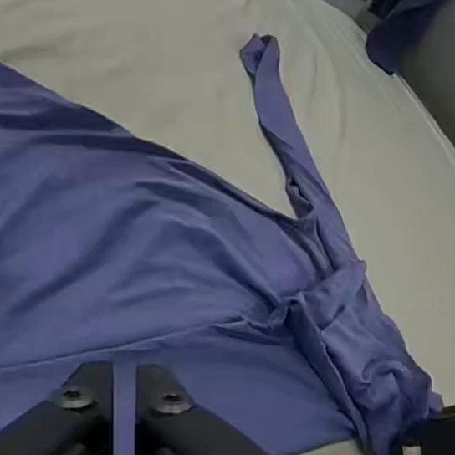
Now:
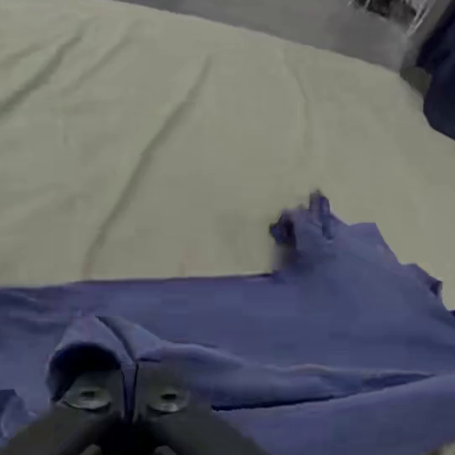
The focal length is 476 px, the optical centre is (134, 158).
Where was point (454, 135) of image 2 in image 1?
[390, 71]
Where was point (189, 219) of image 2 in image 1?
[115, 13]
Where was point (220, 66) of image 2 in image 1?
out of view
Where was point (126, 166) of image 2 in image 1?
out of view
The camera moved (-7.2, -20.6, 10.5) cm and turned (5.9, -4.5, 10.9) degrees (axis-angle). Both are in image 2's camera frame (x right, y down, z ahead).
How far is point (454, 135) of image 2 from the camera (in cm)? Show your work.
Same point in image 1: (390, 71)
Lens distortion: too large to triangulate
Depth ≈ 107.6 cm
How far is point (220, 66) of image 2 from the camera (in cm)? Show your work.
Same point in image 1: out of view, so can't triangulate
Depth ≈ 98.8 cm
